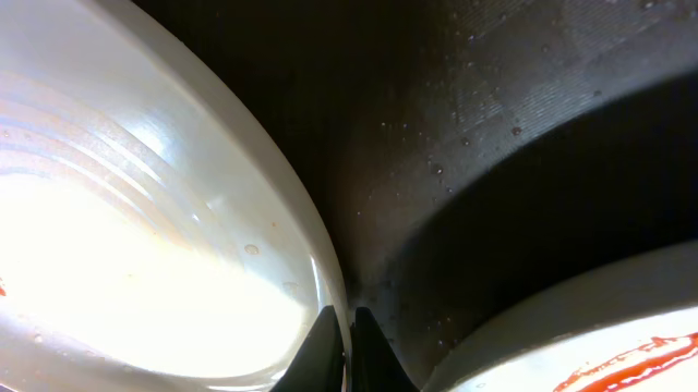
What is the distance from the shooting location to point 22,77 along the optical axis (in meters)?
0.085

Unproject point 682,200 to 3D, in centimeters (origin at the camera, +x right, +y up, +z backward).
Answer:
(6.4, -0.1, -6.7)

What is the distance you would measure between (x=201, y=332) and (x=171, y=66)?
0.098 metres

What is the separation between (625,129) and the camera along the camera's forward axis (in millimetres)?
62

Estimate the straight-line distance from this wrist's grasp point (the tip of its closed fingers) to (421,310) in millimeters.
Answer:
23

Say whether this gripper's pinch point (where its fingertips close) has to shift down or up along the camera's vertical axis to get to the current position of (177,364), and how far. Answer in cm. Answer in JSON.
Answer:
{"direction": "down", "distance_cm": 3.6}

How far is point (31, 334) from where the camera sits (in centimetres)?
15.6

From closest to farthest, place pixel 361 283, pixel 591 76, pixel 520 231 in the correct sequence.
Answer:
pixel 591 76
pixel 520 231
pixel 361 283

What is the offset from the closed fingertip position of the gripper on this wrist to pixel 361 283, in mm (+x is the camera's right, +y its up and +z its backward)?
(5, 10, -5)

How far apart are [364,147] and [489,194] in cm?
2.8

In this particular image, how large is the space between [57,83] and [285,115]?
5.8 cm

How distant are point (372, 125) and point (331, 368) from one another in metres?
0.047

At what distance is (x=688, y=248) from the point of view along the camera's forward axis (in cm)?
6.6

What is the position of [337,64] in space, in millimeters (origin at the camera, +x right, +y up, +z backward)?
(-2, 24, -66)

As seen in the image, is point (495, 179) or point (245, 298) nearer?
point (495, 179)

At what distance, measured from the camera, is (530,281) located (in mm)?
87

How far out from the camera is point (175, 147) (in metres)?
0.086

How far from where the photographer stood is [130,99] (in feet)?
0.267

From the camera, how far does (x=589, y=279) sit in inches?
2.99

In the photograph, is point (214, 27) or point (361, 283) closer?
point (214, 27)

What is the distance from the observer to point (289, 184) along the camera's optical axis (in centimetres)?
8.5

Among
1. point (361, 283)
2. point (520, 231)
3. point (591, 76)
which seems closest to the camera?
point (591, 76)

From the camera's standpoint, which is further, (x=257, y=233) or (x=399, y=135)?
(x=257, y=233)

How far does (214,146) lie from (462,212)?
0.194 ft

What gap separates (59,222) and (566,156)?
145 millimetres

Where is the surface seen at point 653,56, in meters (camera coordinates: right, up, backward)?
(0.048, 0.021, -0.054)

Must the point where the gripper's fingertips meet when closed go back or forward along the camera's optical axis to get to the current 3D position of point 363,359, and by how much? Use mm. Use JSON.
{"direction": "back", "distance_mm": 30}
